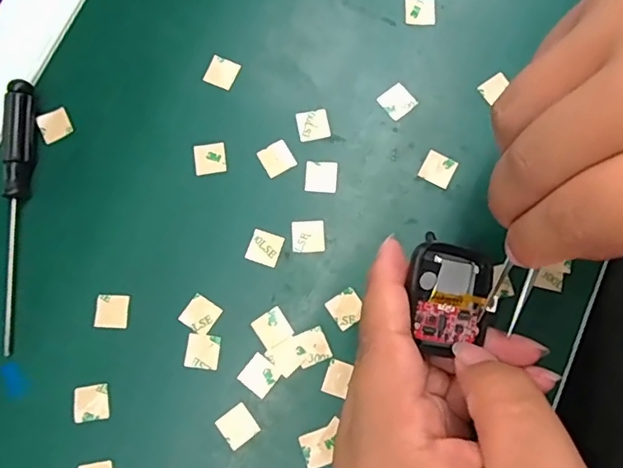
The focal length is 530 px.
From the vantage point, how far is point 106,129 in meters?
0.271

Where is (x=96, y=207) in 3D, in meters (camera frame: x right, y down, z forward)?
(-0.107, -0.013, 0.262)

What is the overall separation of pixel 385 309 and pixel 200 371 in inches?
4.01

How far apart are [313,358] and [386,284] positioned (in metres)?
0.067

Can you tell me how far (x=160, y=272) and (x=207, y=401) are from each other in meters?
0.065

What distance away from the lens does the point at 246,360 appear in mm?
246

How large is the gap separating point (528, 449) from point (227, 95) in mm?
208

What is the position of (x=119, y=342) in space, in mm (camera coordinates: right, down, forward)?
(-90, 51, 249)

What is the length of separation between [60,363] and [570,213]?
225mm

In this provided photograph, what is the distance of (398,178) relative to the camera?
0.858ft

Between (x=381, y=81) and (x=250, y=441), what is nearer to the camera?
(x=250, y=441)

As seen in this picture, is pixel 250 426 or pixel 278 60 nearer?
pixel 250 426

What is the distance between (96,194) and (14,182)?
0.038 m

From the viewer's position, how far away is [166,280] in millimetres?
254

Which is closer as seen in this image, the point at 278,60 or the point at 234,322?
the point at 234,322

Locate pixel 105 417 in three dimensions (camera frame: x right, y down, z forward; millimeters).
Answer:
(-94, 84, 241)

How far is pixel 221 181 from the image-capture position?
26.3 centimetres

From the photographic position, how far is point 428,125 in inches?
10.43

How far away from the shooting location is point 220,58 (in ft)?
0.905

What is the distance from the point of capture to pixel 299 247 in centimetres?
25.5

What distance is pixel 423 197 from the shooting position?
0.259m
